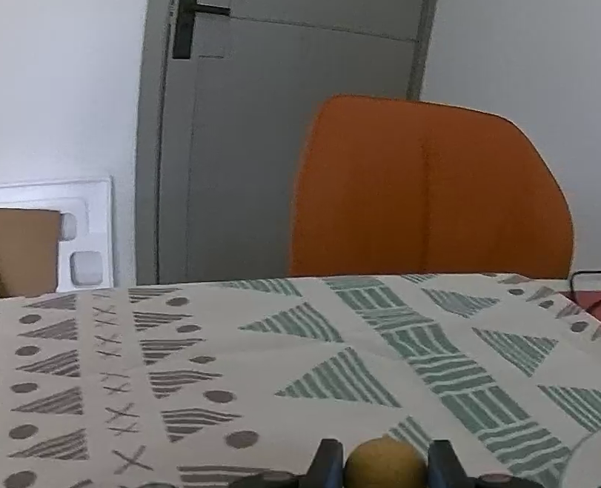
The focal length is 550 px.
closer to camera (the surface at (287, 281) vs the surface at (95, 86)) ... surface at (287, 281)
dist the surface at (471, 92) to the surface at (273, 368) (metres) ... 1.35
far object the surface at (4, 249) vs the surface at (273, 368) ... surface at (4, 249)
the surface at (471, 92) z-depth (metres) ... 1.51
